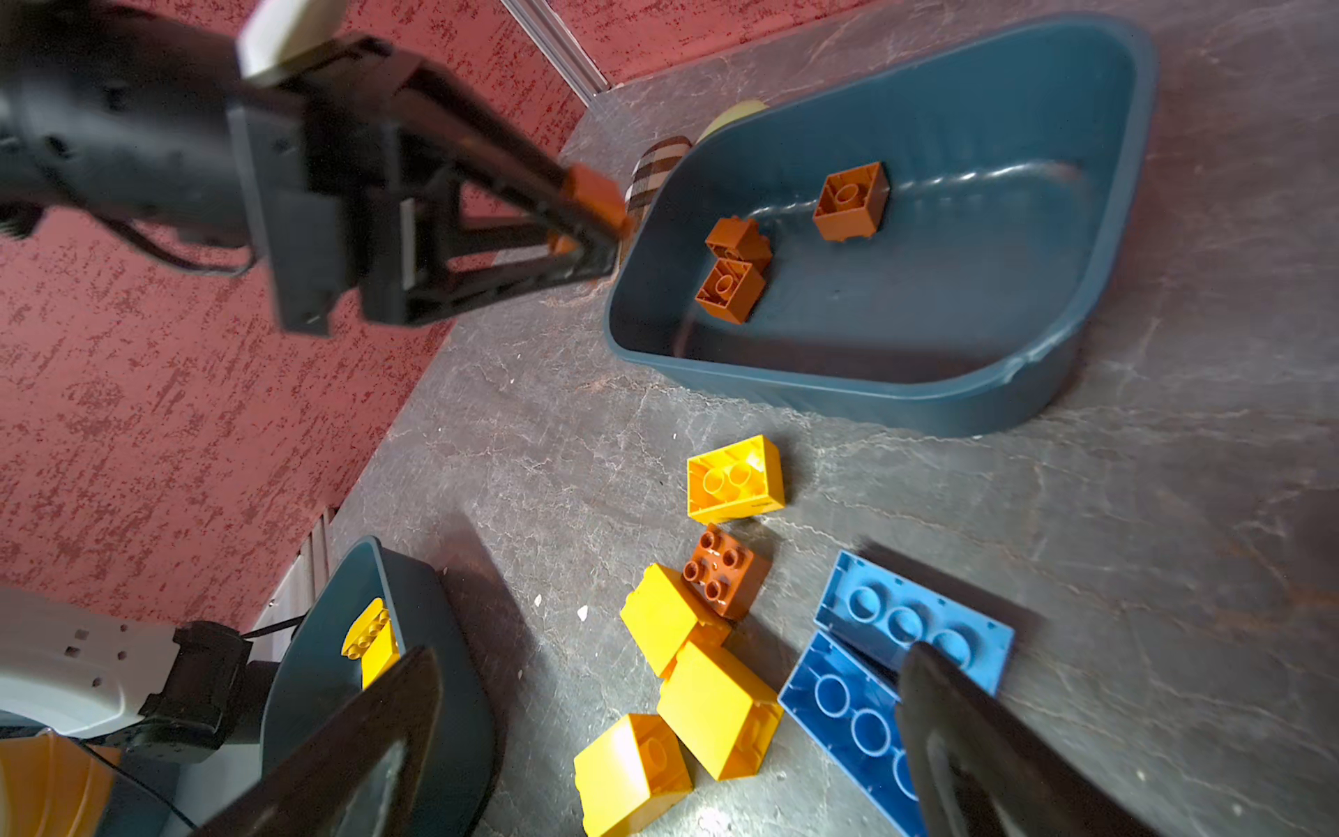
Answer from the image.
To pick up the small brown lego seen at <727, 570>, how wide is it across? 3.5 cm
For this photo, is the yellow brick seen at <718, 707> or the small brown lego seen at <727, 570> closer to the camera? the yellow brick
